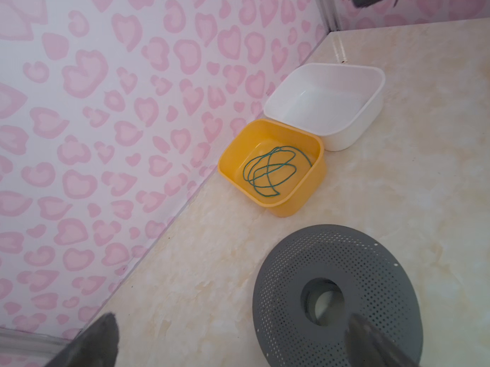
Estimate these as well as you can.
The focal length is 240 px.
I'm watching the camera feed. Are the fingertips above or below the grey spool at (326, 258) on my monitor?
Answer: below
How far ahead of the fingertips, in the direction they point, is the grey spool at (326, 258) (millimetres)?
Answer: 190 mm
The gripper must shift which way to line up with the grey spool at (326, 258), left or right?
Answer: right
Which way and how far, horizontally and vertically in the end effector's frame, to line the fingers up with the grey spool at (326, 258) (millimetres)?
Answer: 137 mm to the right, then 135 mm down
